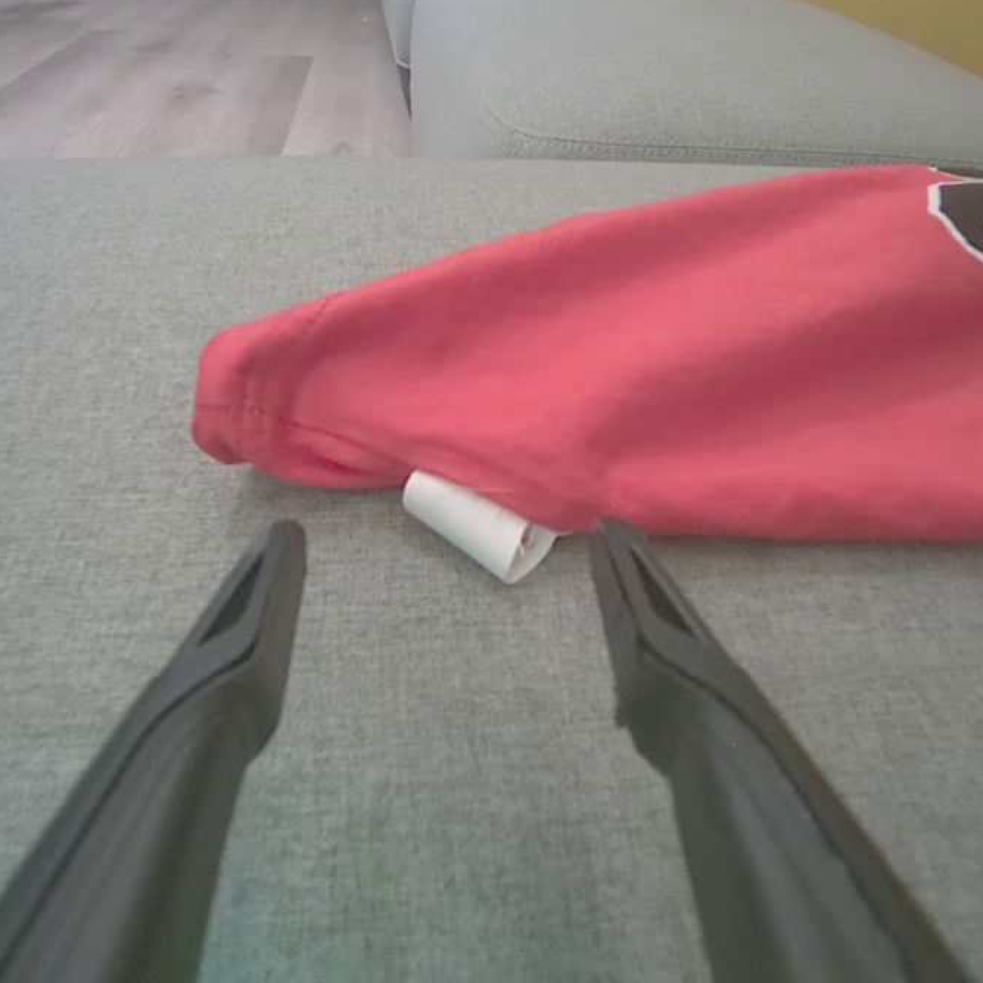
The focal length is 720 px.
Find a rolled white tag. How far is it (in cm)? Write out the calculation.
Pixel: (479, 523)
Opposite edges: (403, 496), (541, 562)
Apparent span = √((541 - 403)² + (562 - 496)²) = 153 px
Actual span ≈ 3.1 cm
Depth = focal length · actual span / apparent span = 720 · 3.1 / 153 = 14.6 cm
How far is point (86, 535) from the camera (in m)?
0.149
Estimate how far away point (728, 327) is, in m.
0.163
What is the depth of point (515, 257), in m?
0.162
